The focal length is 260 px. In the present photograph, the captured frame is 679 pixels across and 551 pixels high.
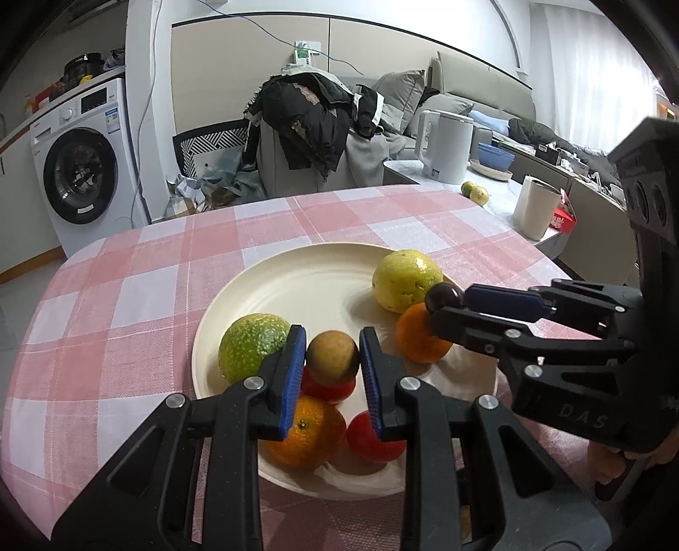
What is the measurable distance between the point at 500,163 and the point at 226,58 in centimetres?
179.7

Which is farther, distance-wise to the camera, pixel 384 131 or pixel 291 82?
pixel 384 131

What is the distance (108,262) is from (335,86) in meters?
1.225

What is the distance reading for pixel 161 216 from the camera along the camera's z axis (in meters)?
1.326

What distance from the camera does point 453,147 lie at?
778mm

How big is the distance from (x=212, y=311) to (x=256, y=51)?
75.70 inches

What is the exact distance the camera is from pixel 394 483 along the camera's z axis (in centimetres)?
11.1

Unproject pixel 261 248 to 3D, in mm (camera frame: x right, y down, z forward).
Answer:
(-89, -23, 319)

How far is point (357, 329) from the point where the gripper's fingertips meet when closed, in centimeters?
9.4

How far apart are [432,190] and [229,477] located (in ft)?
1.849

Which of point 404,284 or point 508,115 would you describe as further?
point 508,115

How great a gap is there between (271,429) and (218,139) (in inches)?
80.83

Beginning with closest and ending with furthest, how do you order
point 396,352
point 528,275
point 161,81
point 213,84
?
point 396,352, point 528,275, point 161,81, point 213,84

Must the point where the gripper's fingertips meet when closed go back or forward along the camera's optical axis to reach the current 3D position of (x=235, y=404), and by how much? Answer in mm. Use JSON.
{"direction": "back", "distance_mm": 64}

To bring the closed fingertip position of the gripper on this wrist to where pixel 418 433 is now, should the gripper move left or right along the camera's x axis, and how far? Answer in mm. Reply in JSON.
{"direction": "right", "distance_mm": 23}

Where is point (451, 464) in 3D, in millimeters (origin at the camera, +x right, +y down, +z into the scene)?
(28, 47, 44)

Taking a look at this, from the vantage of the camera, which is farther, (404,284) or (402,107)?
(402,107)

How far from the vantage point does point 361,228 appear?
0.365 metres

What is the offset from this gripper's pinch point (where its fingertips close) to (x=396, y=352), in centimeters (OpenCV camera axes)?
(5.2, 3.5, 7.0)

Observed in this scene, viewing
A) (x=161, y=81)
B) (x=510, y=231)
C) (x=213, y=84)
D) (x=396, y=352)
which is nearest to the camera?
(x=396, y=352)

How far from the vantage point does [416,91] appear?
4.507 feet

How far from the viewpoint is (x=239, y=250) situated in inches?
12.39

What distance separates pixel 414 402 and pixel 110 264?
1.374 ft

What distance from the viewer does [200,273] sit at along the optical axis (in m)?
0.279

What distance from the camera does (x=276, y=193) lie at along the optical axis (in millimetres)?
1365

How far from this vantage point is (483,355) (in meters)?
0.174

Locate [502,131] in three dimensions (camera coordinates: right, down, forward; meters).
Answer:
(1.519, -1.205, 1.735)
